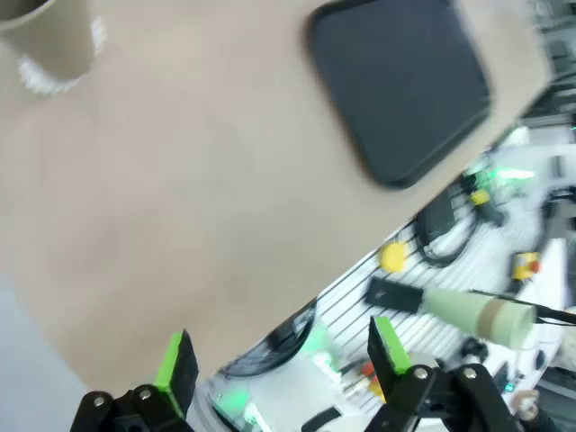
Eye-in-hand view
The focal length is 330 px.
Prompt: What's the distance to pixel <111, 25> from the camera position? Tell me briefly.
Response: The camera sees pixel <111, 25> at a depth of 10.5 inches.

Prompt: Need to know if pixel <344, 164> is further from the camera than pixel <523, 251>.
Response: no

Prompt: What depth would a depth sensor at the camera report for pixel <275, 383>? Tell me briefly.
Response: From where the picture was taken, pixel <275, 383> is about 18.7 inches away.

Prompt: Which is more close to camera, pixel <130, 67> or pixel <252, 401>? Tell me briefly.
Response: Of pixel <252, 401> and pixel <130, 67>, the one nearer the lens is pixel <130, 67>.

